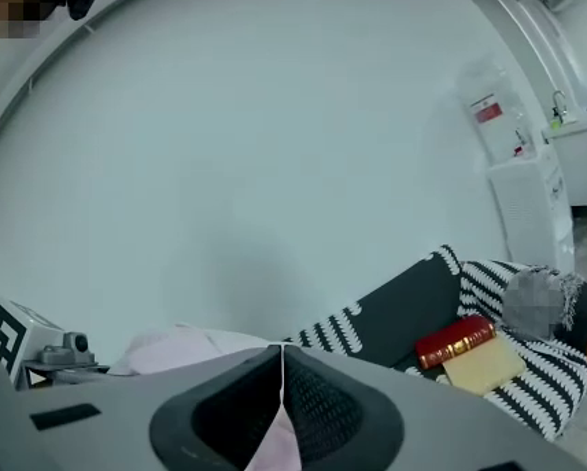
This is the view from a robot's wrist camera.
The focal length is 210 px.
How far is the sofa near column 428, row 302 from me, looking through this camera (m)? Just the number. 0.765
From the camera, how far is point column 283, row 327 (m)? Just the number. 0.814
Estimate depth: point column 427, row 153. Answer in m. Just the number. 0.842
What's the length of the vector from the sofa near column 428, row 302 to point column 427, row 153 (m)? Just the number. 0.664
How far off is point column 221, row 69 from whoever took this picture (m)? Just the number. 0.761
From the camera, how far is point column 320, row 117 (m)? Just the number. 0.801
